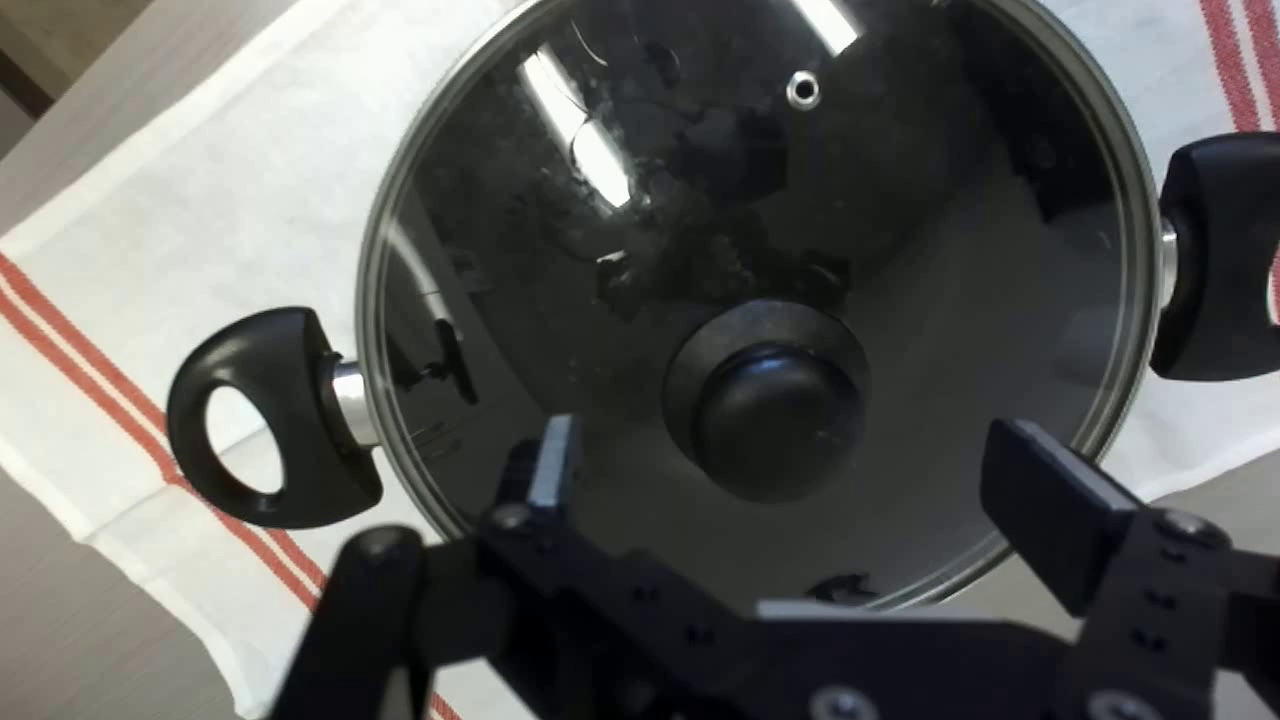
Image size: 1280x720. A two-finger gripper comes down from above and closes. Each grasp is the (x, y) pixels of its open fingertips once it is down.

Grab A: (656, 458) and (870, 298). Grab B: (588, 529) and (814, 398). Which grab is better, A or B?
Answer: A

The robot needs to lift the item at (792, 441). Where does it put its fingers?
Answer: [[641, 337], [886, 414]]

